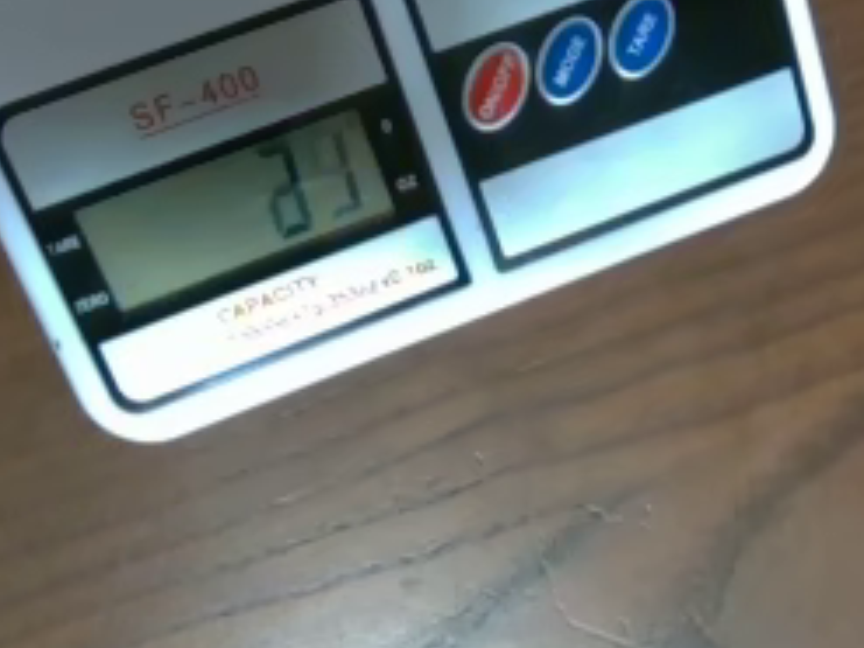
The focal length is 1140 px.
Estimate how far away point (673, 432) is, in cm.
23.9
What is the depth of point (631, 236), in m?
0.216
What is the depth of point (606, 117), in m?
0.208
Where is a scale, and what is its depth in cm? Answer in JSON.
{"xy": [344, 96], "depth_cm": 19.6}
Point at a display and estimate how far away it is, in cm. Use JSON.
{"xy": [288, 194], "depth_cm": 19.8}
